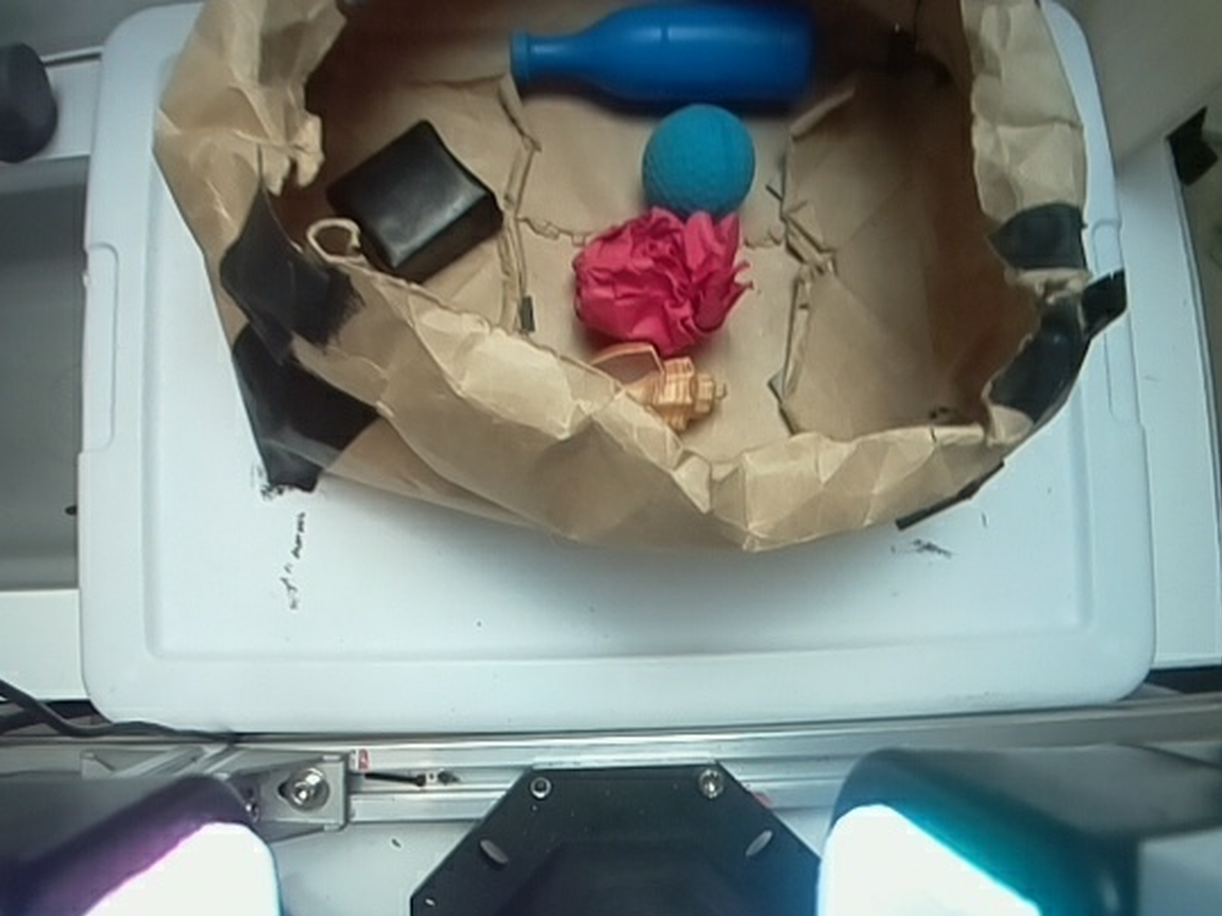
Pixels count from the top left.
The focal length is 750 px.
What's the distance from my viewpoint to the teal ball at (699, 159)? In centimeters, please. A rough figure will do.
25
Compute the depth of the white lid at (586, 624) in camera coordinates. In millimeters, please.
275
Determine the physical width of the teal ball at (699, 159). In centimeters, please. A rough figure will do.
4
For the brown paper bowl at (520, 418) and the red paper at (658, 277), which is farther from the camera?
red paper
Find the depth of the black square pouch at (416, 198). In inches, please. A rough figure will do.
10
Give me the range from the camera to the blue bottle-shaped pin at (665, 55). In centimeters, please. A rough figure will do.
26
